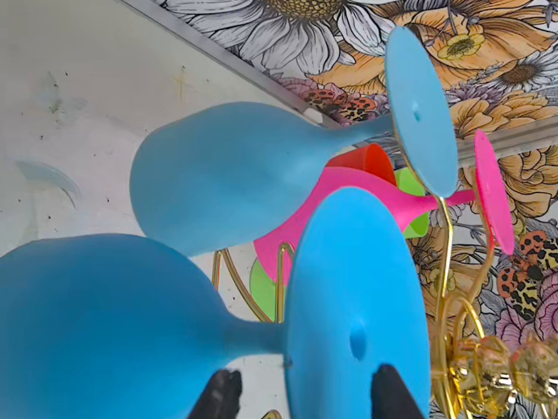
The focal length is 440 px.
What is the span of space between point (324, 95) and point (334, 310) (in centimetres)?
64.5

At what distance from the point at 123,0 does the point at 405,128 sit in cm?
40.6

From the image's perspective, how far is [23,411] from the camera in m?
0.167

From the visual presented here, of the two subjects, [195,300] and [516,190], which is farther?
[516,190]

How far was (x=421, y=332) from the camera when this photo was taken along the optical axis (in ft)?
0.473

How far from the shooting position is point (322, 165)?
0.768ft

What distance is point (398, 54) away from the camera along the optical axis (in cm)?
18.1

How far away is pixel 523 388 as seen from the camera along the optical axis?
19.3 centimetres

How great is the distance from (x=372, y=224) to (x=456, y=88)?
2.167 feet

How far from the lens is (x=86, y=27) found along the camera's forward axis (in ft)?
1.370

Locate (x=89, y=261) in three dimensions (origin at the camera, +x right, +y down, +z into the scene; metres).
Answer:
(-0.069, 0.016, 0.170)

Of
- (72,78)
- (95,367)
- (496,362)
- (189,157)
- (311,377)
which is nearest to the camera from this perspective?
(311,377)

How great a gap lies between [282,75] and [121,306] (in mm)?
556

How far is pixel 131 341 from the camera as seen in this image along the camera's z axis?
0.501 ft

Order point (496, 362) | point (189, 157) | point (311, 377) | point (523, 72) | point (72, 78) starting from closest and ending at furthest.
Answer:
point (311, 377), point (496, 362), point (189, 157), point (72, 78), point (523, 72)

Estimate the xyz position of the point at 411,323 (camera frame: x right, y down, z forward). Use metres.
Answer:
(0.041, 0.032, 0.141)

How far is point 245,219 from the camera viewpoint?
24.4cm

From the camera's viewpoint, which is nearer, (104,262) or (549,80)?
(104,262)

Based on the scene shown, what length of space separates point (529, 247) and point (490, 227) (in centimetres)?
67.8

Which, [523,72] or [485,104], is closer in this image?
[523,72]

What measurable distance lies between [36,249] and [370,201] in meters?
0.141

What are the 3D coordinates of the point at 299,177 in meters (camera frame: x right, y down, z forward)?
(0.011, -0.017, 0.233)

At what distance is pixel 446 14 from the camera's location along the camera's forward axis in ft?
1.751
